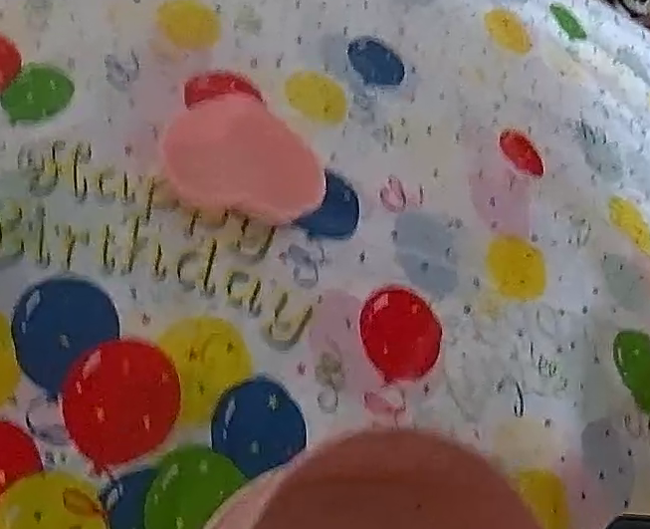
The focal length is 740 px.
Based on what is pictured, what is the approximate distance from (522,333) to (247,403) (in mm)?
164

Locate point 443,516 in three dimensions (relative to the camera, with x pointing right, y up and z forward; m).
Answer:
(0.032, -0.064, 0.185)

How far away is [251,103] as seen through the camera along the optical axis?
0.358 m

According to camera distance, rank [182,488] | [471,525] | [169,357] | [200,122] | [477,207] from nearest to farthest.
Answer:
1. [471,525]
2. [182,488]
3. [169,357]
4. [200,122]
5. [477,207]

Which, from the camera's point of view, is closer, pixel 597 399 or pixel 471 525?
pixel 471 525

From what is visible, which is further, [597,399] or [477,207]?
[477,207]

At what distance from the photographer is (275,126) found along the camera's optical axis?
14.02 inches

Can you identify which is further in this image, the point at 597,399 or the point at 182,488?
the point at 597,399

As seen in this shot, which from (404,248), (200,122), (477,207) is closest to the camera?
(200,122)

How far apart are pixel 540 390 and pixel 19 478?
253mm

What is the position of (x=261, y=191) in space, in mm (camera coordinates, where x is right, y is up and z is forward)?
(-28, 33, 333)

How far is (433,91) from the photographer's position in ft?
1.533

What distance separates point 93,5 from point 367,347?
0.239 meters

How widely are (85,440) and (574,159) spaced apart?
1.264ft

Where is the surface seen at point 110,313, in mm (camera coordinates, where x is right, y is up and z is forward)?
(-85, -19, 290)

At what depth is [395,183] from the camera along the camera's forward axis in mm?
399

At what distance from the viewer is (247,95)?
0.393 m

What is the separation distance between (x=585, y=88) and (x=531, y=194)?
180 millimetres

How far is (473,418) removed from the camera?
1.112ft

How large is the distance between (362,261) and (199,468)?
0.447ft

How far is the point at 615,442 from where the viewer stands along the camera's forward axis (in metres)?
0.373

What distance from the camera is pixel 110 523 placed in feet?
0.800

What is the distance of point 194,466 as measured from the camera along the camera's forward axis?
0.269m
